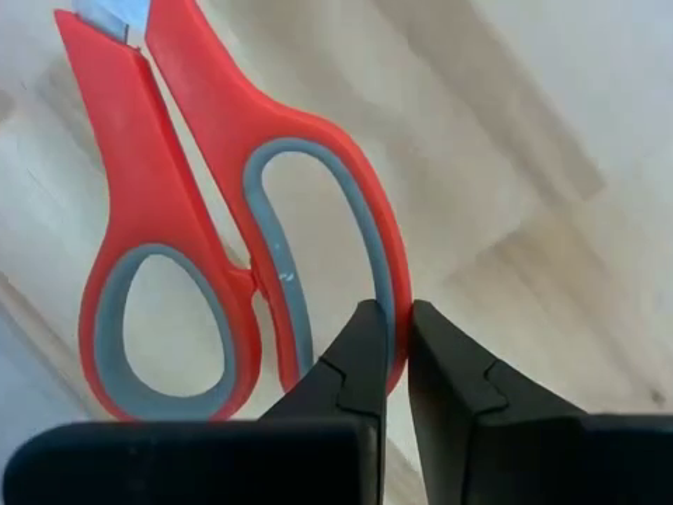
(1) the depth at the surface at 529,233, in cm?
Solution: 13.1 cm.
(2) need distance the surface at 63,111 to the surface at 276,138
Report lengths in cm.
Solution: 9.2 cm.
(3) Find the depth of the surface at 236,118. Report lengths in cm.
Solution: 10.2 cm.
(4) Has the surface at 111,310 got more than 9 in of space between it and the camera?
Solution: No.
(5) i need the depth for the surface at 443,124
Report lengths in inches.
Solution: 5.1 in.
